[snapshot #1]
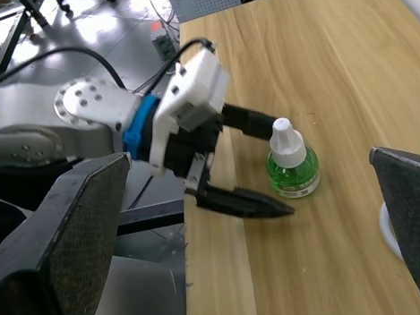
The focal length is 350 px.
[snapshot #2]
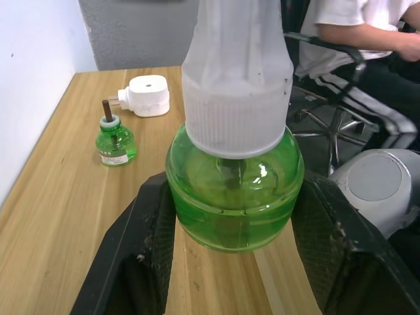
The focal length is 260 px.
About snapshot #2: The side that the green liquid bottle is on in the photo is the left.
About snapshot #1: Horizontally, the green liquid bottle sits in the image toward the right.
